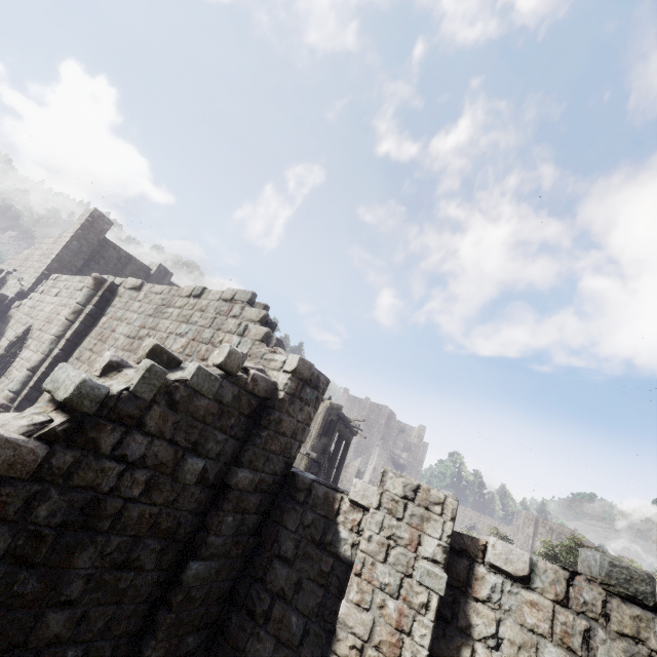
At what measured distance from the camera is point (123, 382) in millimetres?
4285

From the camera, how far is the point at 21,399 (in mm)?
10562

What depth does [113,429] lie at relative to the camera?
414cm

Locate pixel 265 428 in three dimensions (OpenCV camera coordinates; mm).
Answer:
(-1135, 1800, 5906)

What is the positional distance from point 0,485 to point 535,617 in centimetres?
702

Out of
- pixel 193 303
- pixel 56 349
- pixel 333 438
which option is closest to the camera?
pixel 193 303

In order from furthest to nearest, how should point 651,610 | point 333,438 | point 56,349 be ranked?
1. point 333,438
2. point 56,349
3. point 651,610

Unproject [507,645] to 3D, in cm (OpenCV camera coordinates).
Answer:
(257, 454, 471)

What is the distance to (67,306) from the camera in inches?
540

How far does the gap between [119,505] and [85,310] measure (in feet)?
32.9

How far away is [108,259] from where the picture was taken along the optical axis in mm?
21297

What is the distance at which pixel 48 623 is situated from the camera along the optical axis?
3844 millimetres

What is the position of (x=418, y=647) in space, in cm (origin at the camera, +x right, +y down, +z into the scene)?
(126, 448, 462)

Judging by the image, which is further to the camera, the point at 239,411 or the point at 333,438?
the point at 333,438

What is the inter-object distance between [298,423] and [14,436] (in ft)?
13.9

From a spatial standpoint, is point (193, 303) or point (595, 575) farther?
point (193, 303)

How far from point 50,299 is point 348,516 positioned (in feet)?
54.2

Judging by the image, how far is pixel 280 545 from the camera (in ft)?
19.6

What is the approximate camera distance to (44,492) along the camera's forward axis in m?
3.65

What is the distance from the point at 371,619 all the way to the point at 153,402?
4.50 m

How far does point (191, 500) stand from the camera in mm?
5180

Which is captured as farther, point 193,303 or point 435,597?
point 193,303

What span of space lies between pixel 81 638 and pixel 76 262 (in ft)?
69.0
